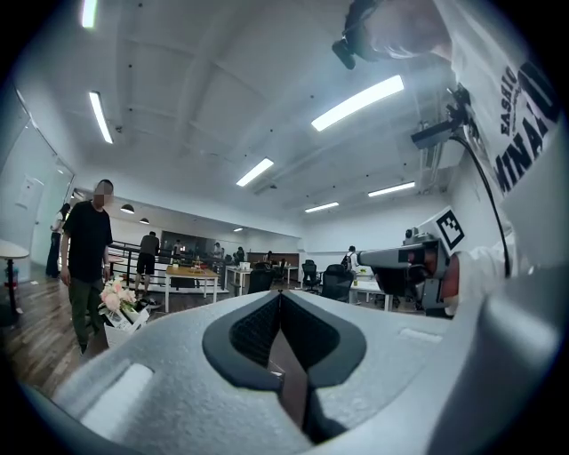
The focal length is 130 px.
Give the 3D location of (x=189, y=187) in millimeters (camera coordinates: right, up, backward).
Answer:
(-2525, 1049, -3297)

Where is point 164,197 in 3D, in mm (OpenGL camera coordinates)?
(-2993, 716, -2839)

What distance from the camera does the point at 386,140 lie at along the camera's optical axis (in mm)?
2077

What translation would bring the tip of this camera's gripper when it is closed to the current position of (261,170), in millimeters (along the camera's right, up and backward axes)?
(-340, 1095, -2306)

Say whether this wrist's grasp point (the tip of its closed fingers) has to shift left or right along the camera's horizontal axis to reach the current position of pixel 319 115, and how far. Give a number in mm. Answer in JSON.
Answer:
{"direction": "right", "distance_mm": 492}

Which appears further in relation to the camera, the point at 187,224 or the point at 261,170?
the point at 187,224

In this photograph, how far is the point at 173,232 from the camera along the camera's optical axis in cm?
611.2

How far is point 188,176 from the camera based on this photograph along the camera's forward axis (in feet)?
10.782

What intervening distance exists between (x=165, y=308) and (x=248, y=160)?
372.8 cm

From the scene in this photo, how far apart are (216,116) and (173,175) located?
2.055 metres

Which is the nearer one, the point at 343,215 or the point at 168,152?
the point at 168,152

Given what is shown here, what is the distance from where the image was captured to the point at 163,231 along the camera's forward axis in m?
5.768

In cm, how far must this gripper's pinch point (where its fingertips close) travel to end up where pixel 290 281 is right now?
634.3

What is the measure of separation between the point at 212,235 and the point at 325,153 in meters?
6.139

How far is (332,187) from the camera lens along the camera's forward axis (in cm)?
392.8

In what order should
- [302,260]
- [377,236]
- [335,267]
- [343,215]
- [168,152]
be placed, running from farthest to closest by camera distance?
1. [302,260]
2. [343,215]
3. [377,236]
4. [168,152]
5. [335,267]

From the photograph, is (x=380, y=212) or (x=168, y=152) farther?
(x=380, y=212)

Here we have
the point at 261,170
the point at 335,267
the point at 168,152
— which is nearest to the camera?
the point at 335,267

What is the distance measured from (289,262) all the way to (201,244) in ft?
15.524

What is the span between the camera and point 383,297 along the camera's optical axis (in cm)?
274.6

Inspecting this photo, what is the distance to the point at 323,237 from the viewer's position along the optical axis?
5295 mm

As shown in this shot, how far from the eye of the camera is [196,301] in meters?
2.473

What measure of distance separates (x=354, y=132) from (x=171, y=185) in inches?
178.96

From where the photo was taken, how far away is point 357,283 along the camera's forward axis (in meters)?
1.984

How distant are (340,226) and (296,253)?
94.24 inches

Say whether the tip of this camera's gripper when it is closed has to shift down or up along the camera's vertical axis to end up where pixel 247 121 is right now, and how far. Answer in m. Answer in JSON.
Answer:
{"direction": "up", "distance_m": 2.127}

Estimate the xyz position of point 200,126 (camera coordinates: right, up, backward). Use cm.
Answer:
(-172.2, 215.6, -227.9)
